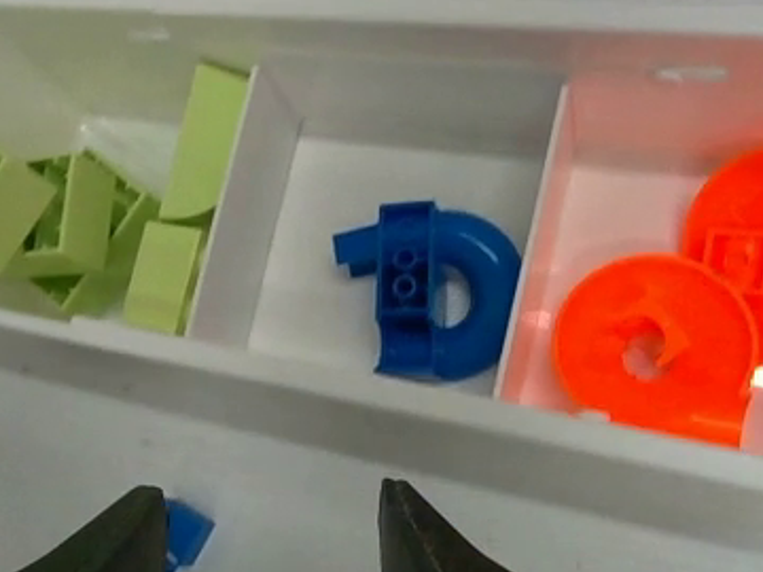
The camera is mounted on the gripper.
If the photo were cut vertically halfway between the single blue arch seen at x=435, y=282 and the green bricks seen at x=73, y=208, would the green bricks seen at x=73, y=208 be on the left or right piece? left
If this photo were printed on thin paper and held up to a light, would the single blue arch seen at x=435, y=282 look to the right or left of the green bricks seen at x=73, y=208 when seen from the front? right
